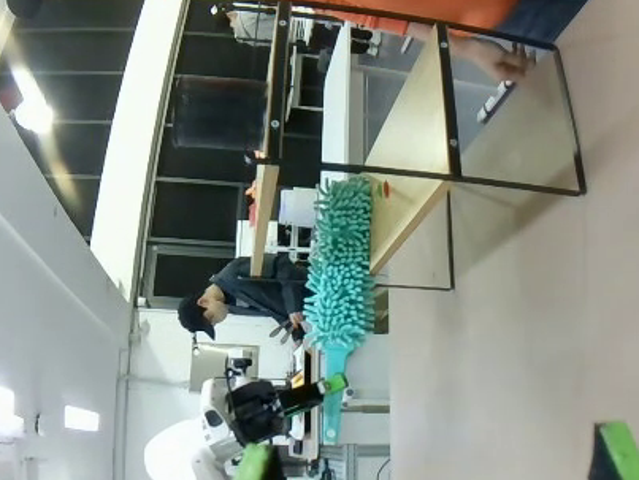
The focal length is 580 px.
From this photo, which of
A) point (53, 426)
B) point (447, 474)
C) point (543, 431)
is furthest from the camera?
point (53, 426)

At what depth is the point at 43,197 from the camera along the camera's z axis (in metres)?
3.601

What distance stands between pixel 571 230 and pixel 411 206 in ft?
0.603

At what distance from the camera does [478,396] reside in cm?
79.2

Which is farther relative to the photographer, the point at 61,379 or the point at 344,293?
the point at 61,379

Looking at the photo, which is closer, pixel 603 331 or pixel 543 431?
pixel 603 331

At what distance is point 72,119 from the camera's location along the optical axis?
17.102 feet

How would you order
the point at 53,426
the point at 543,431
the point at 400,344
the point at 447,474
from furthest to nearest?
the point at 53,426
the point at 400,344
the point at 447,474
the point at 543,431

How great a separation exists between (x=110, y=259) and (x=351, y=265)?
4741mm

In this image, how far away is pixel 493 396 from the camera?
73.9 cm

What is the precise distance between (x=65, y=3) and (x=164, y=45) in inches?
49.86

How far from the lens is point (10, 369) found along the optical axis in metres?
3.150

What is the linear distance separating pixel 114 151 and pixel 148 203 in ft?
1.961

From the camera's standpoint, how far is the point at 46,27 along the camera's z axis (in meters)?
5.306

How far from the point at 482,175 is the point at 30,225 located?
10.915 feet

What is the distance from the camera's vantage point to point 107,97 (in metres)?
5.289

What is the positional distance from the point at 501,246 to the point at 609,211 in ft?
0.805

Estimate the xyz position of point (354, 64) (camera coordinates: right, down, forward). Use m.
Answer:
(0.130, -0.695, 2.209)

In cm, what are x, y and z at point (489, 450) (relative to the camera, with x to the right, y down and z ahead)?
(23.1, 28.8, 73.3)

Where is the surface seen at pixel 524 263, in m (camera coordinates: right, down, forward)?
(0.254, 0.027, 0.688)

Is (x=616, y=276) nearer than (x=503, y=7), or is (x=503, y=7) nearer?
(x=616, y=276)

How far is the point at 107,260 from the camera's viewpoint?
513.5 cm

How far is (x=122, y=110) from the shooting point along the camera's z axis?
5.280 m
